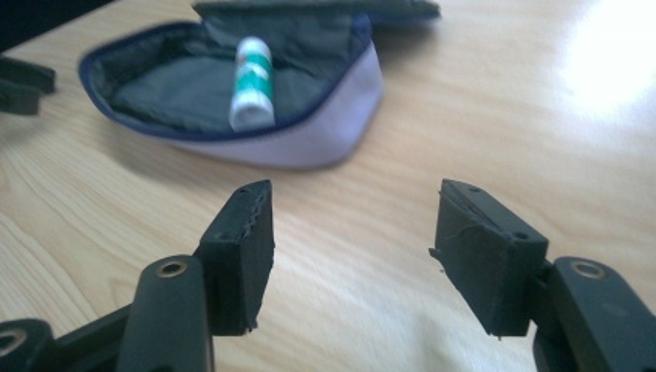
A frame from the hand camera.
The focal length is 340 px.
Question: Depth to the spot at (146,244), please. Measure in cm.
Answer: 17.9 centimetres.

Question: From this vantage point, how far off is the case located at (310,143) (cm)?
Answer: 17.8 centimetres.

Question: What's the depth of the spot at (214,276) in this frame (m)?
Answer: 0.070 metres.

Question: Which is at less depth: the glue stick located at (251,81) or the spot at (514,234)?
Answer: The spot at (514,234).

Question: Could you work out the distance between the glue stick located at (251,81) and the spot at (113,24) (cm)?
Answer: 35.5 centimetres.

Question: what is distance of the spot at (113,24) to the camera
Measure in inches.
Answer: 17.2 inches.

